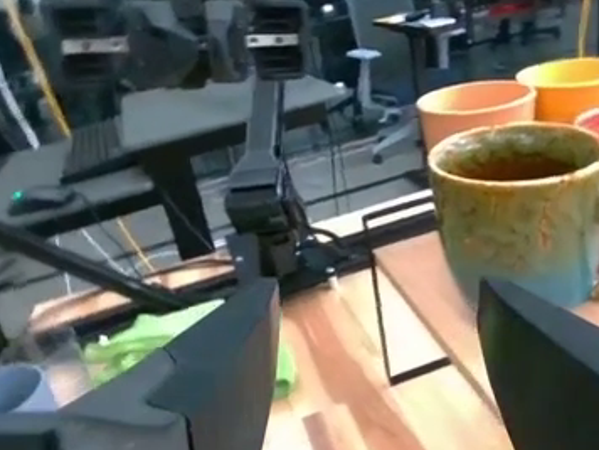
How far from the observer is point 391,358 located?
59.8 centimetres

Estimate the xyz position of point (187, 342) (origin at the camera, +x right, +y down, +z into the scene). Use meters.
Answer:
(-0.015, 0.016, 0.076)

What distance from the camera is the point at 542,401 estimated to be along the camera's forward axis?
0.259 feet

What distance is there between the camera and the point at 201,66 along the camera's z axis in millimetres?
404

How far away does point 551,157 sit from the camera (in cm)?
34.2

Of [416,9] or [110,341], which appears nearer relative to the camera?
[110,341]

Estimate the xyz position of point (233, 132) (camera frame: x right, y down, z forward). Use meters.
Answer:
(-0.142, -0.201, 1.187)

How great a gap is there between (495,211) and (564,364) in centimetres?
23.6

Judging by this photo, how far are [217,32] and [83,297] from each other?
1.945 ft

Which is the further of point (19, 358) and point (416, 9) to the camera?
point (416, 9)

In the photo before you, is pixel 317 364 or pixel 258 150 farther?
pixel 258 150

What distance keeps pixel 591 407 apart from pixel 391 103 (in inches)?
144.81

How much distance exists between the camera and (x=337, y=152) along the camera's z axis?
397.2cm

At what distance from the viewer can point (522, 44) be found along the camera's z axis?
11.887 ft

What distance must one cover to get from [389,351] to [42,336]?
447mm

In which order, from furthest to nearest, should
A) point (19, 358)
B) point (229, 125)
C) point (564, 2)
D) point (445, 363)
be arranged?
point (564, 2), point (229, 125), point (19, 358), point (445, 363)

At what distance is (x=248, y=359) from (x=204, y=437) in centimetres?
1.7

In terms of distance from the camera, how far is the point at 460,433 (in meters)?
0.481

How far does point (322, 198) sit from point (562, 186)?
3.017 meters

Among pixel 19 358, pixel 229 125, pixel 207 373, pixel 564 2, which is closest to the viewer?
pixel 207 373

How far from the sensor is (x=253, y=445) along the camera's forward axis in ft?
0.284

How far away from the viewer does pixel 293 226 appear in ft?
2.392

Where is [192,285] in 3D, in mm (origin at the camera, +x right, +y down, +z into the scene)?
(-156, 89, 823)
